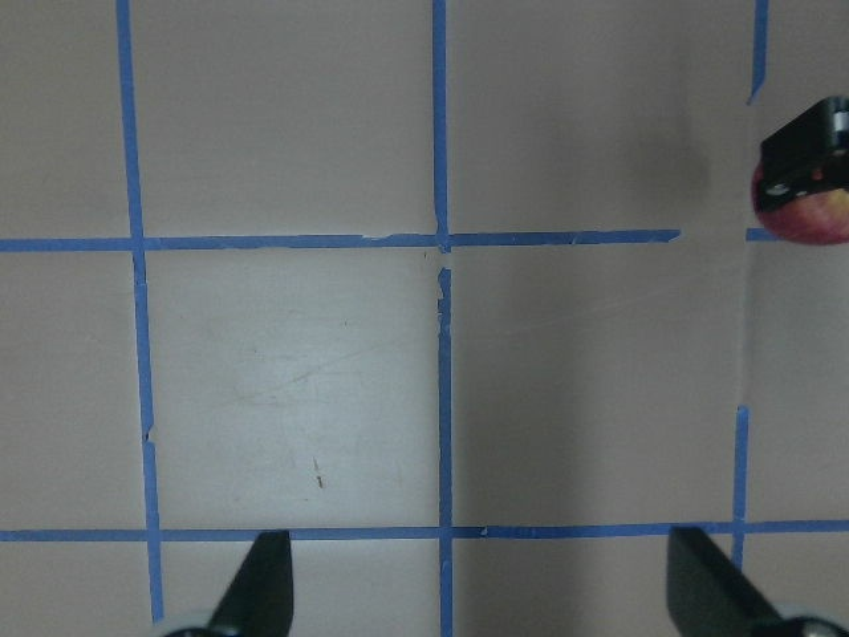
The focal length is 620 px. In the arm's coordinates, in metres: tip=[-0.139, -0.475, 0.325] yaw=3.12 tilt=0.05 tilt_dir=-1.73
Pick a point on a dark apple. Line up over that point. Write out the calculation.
Dark apple: pixel (815, 219)
Spot straight below the gripper: (444, 368)
Error right in the picture ≈ 0.232 m
Error up in the picture ≈ 0.102 m
Picture right, in the arm's axes = (cos(yaw), sin(yaw)) = (cos(3.12), sin(3.12)) = (-1.000, 0.022)
Picture up, in the arm's axes = (-sin(yaw), cos(yaw)) = (-0.022, -1.000)
Move = error right × picture right + error up × picture up = 0.232 × (-1.000, 0.022) + 0.102 × (-0.022, -1.000) = (-0.234, -0.097) m
Goal = tip + move = (-0.139, -0.475) + (-0.234, -0.097) = (-0.373, -0.572) m
Length of the move = √((-0.234)² + (-0.097)²) = 0.253 m
Lined up to begin with (within 0.02 m)? 0.253 ≥ 0.02, so no
